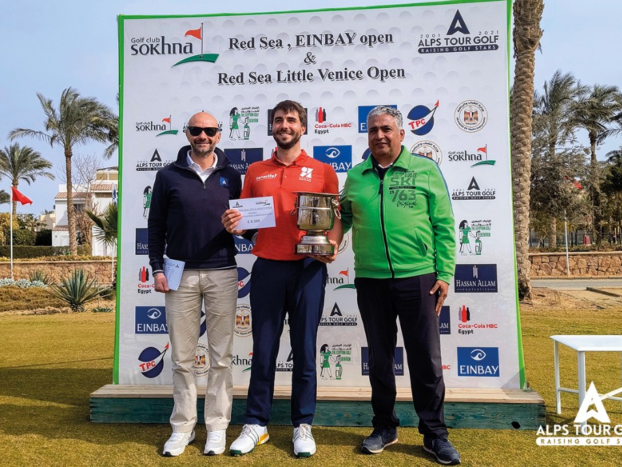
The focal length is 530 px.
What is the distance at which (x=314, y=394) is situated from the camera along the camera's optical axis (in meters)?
3.48

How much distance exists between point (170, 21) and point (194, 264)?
230 centimetres

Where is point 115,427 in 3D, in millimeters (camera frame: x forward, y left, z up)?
(4019, 1483, -1463)

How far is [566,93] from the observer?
88.1ft

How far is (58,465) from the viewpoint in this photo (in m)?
3.21

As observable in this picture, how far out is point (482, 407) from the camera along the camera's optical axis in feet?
12.7

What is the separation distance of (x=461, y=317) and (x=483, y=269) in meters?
0.43

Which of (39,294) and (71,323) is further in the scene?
(39,294)

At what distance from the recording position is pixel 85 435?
12.4 feet

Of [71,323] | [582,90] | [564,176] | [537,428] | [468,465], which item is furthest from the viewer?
[582,90]

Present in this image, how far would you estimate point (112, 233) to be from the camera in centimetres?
1238

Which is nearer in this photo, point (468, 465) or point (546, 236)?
point (468, 465)

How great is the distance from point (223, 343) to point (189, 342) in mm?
237

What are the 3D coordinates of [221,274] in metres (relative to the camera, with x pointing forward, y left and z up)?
(3.53, 0.60, -0.27)

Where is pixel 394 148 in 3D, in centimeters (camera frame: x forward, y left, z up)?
(340, -54, 55)

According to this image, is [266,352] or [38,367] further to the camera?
[38,367]

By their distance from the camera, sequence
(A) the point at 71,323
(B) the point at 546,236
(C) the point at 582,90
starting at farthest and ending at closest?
(B) the point at 546,236
(C) the point at 582,90
(A) the point at 71,323

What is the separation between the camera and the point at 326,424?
3.99 m

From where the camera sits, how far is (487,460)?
3.23 metres

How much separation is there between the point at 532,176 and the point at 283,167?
2190cm

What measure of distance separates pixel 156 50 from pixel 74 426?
3.10 metres

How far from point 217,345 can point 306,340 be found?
602 millimetres

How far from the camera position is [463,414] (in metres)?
3.89
